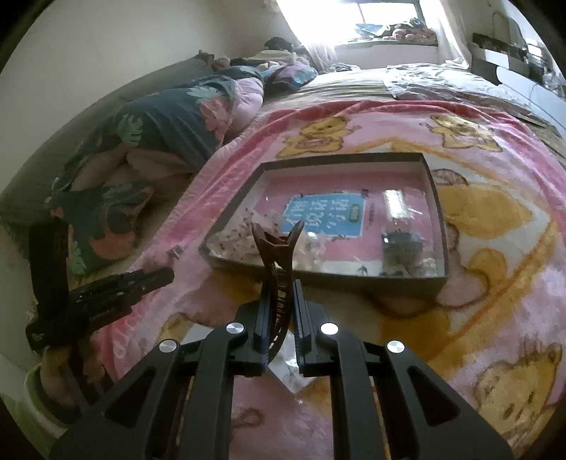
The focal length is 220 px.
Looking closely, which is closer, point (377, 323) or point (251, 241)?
point (377, 323)

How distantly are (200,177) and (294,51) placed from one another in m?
2.348

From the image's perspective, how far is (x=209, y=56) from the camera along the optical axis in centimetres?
148.1

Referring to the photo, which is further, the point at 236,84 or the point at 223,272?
the point at 236,84

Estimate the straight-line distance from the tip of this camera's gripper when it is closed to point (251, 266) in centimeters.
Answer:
11.6

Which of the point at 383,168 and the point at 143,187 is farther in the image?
the point at 143,187

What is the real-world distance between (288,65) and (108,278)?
5.121ft

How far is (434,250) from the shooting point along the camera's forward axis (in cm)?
20.0

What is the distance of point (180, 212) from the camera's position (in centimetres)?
47.9

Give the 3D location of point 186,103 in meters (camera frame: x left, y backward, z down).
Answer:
(0.263, -0.483, -0.359)

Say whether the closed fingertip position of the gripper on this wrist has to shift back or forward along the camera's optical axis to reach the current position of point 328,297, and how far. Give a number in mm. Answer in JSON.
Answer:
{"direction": "forward", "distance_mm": 90}

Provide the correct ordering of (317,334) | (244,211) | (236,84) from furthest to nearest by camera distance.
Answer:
(236,84) → (244,211) → (317,334)

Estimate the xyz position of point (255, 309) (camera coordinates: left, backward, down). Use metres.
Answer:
(0.011, -0.089, 0.033)

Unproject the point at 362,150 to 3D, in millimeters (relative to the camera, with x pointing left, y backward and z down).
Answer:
(-163, -392, -165)

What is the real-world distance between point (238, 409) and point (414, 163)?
40.3cm

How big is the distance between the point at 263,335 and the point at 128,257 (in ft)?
1.842

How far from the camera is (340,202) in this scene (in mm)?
307

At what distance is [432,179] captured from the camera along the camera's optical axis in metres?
0.229

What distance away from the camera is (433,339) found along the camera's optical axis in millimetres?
146

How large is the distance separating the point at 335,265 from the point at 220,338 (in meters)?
0.194

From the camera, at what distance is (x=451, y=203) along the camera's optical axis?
236mm

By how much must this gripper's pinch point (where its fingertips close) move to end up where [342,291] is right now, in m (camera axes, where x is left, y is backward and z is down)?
(-0.064, -0.087, 0.026)

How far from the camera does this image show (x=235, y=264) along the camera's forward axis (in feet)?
0.838

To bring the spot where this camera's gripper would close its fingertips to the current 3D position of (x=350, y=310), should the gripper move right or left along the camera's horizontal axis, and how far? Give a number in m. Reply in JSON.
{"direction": "right", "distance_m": 0.069}

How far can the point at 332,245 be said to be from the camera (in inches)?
10.39

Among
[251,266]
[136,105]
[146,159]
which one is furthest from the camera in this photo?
[146,159]

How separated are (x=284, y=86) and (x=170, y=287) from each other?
119.5 cm
